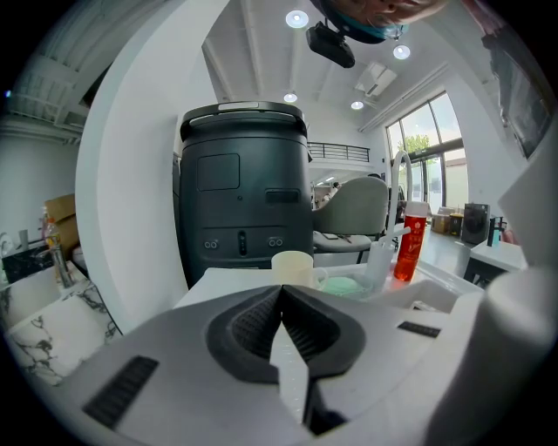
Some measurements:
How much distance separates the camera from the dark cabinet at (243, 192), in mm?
416 millimetres.
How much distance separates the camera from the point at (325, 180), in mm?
5756 millimetres.
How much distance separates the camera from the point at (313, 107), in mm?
4251 millimetres.
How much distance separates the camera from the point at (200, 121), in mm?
359 millimetres.
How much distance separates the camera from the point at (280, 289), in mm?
100 millimetres.
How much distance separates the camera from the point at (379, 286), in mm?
246 millimetres.
